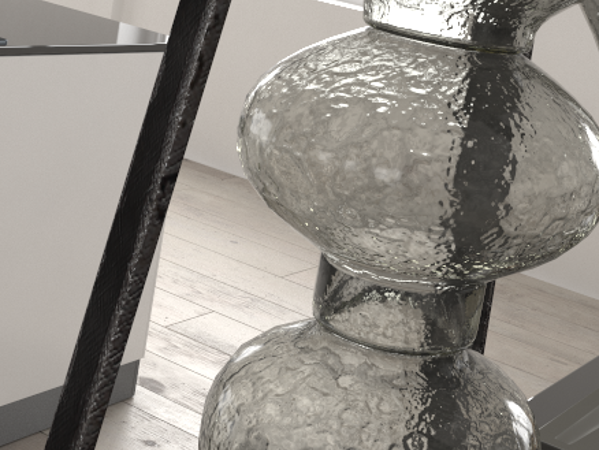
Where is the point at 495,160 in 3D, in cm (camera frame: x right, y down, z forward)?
(5, -2, 29)

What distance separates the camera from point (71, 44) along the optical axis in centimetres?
255

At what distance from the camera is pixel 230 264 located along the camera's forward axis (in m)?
4.15

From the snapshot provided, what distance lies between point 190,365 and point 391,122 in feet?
10.0

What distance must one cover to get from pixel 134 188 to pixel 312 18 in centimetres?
477

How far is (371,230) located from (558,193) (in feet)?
0.16

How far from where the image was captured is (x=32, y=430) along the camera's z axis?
2824mm

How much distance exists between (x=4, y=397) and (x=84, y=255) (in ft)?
1.10

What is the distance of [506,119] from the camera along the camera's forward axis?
0.98 feet

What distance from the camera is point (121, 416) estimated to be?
9.76ft

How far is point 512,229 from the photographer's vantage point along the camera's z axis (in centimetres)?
30

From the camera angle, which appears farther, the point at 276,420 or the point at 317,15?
the point at 317,15

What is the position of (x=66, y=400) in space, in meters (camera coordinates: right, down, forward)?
(-0.06, 0.04, 0.32)

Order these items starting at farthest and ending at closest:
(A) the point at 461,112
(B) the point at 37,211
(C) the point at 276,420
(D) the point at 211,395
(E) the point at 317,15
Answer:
(E) the point at 317,15
(B) the point at 37,211
(D) the point at 211,395
(C) the point at 276,420
(A) the point at 461,112

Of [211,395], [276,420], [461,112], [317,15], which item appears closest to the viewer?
[461,112]

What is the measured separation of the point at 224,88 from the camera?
17.4ft

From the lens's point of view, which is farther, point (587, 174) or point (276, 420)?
point (276, 420)

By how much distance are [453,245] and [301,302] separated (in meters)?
3.61

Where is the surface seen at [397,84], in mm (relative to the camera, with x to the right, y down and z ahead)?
(24, -35, 302)

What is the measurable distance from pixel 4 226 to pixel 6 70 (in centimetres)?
33

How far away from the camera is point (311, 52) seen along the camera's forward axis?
33cm

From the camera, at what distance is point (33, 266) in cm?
266

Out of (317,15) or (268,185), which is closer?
(268,185)
